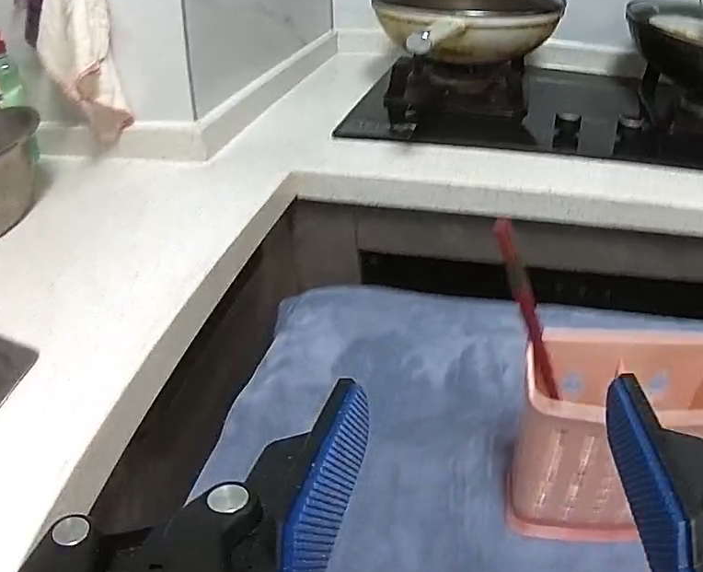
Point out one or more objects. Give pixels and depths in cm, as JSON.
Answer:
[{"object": "blue plush cloth", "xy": [409, 379], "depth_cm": 50.0}]

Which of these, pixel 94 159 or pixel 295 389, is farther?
pixel 94 159

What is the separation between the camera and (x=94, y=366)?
0.453 m

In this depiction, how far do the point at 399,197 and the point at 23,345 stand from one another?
472mm

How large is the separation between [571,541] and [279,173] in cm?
54.5

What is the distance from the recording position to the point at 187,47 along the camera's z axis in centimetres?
67.6

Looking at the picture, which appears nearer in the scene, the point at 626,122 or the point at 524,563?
the point at 524,563

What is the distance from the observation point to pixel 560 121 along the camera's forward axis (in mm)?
735

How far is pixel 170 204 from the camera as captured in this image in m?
0.672

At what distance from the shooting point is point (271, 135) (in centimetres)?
82.0

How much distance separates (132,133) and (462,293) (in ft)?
1.734

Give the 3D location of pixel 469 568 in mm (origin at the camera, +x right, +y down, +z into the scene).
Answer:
(72, 197, 353)

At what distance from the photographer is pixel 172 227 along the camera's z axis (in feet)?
2.044

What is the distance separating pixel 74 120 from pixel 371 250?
514 mm

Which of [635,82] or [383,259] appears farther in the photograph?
[635,82]

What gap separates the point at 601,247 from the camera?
0.672m

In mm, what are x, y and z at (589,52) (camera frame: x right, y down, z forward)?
(478, -486, 1025)

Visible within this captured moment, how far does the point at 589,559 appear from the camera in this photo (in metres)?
0.341
